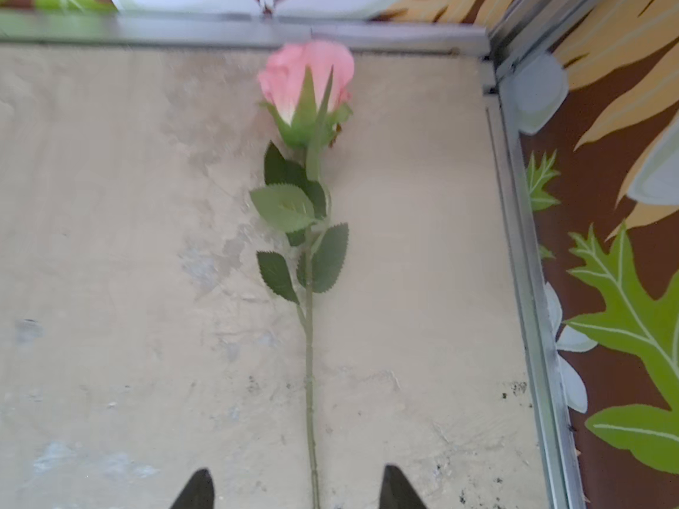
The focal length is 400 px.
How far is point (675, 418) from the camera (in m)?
0.261
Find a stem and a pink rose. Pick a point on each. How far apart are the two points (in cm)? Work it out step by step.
Stem: pixel (306, 322), depth ≈ 26.9 cm
Pink rose: pixel (318, 57), depth ≈ 23.8 cm
Difference in the image plane ≈ 15.2 cm
Depth difference = 26.9 − 23.8 = 3.1 cm
Distance = √(difference in the image plane² + depth difference²) = √(15.2² + 3.1²) = 15.5 cm
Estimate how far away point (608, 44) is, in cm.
29.5
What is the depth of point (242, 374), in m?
0.257
